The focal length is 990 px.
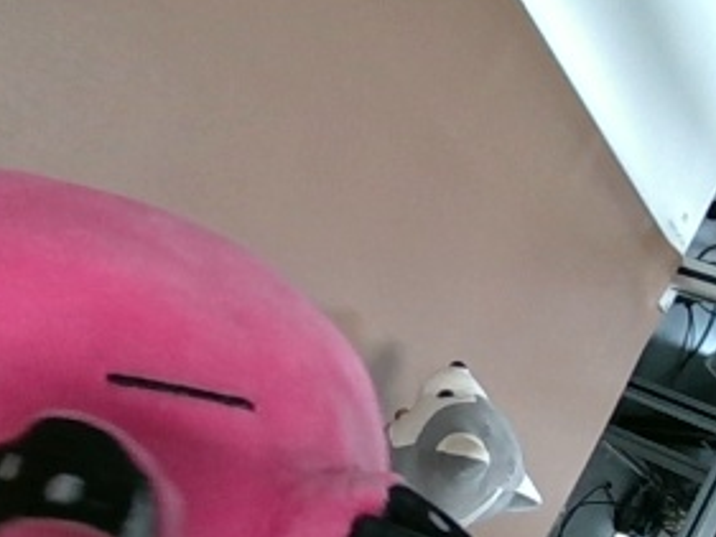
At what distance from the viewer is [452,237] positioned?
879 mm

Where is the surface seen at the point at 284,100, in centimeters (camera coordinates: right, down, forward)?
(-5.2, -11.5, 69.6)

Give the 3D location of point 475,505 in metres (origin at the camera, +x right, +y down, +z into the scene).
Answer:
(0.088, 0.179, 0.735)

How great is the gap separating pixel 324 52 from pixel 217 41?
3.81 inches

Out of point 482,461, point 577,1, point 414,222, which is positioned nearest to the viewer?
point 482,461

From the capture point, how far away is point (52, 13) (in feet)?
1.827

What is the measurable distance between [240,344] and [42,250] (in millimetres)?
48

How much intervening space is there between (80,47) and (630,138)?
0.650 metres

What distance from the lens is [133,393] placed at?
21.5 centimetres

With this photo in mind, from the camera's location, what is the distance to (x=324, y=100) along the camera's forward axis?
0.724 m

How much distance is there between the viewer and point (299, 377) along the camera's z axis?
233 mm

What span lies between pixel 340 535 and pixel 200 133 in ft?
1.509

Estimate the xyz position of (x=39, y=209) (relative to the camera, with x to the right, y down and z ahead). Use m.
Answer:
(-0.072, -0.013, 0.224)

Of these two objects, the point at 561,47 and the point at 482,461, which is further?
the point at 561,47

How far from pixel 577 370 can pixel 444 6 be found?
489 mm

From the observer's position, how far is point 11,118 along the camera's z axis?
555 mm

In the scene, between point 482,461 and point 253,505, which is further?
point 482,461

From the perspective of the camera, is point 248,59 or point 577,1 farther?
point 577,1

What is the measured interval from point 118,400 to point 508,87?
713 mm

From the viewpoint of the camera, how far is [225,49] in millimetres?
649

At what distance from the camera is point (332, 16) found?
27.86 inches

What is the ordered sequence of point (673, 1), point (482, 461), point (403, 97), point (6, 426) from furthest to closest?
point (673, 1), point (403, 97), point (482, 461), point (6, 426)

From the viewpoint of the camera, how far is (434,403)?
76.4 centimetres
